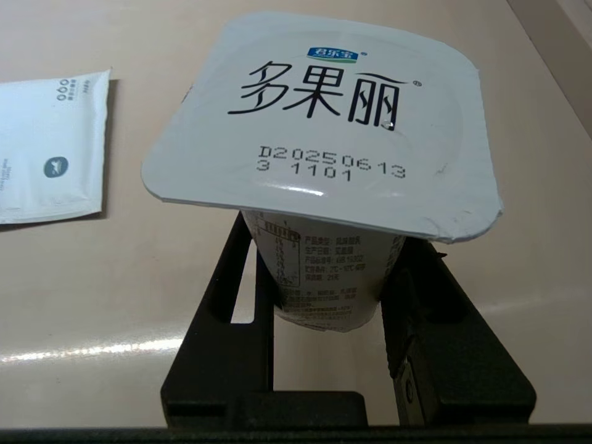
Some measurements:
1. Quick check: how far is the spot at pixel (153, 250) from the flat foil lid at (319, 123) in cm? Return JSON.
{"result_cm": 13.5}
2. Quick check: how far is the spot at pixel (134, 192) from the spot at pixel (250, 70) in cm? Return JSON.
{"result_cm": 14.1}
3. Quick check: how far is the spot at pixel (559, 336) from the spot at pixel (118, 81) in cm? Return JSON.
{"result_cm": 26.9}
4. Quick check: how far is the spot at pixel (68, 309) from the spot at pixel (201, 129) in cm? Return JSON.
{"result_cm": 13.7}
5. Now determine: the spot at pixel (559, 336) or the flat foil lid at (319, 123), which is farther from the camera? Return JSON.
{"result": "spot at pixel (559, 336)"}
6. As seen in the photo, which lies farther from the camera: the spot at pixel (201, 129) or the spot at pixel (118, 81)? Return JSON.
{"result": "spot at pixel (118, 81)"}
